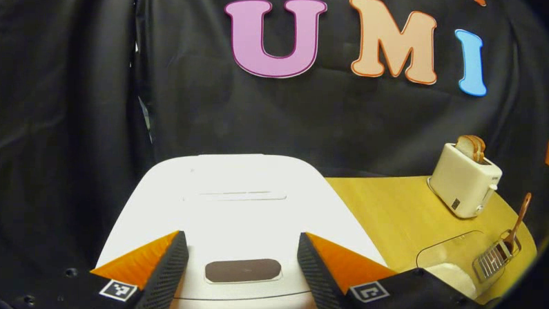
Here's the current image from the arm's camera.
point 358,122 distance from viewpoint (inches): 26.1
point 211,149 camera depth (inches): 27.0
camera depth of point 183,45 (inches): 21.8
distance camera to point 222,93 (inches): 24.5
point 88,92 vs point 409,174 closest: point 88,92
sensor-to-point 78,166 distance (inches): 15.6
